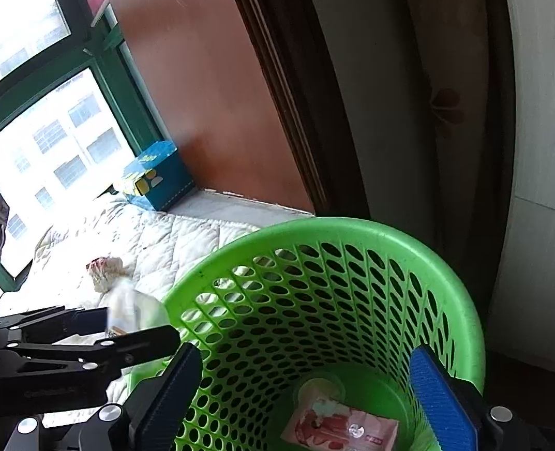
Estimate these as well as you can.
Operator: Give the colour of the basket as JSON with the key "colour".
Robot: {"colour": "green"}
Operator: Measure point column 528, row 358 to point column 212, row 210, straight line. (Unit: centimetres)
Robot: ~79.9cm
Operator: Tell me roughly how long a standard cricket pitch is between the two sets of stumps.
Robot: A standard cricket pitch is about 20 metres (22 yards) long between the stumps.
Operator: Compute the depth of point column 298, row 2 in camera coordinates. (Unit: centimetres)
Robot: Around 28.2cm.
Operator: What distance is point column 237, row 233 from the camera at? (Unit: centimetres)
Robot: I'd say 42.0cm.
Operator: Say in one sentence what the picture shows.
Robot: The picture shows a gripper's view into a perforated plastic basket with a packet inside, next to a white quilted surface by a window.
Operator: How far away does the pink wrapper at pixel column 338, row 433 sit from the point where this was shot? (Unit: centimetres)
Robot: About 29.7cm from the camera.
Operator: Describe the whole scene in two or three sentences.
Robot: A green plastic basket with round and oval holes fills much of the foreground, with a reddish-pink packet lying at the bottom. Behind it is a pale quilted surface with a small crumpled item and a blue box near a green-framed window. Black gripper parts are visible at the lower edges, and a brown panel and dark curtain stand in the background.
